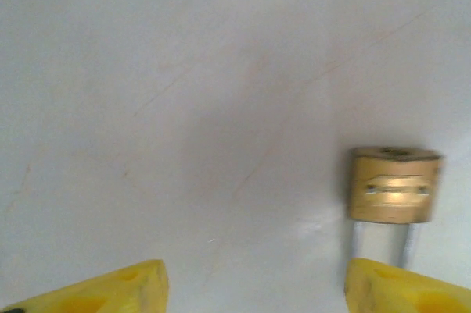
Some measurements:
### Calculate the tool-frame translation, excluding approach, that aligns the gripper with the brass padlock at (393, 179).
You'd move 4.7 cm to the right and 2.1 cm up.

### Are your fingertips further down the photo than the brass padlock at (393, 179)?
Yes.

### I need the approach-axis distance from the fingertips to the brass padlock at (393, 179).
Around 2.3 cm to go.

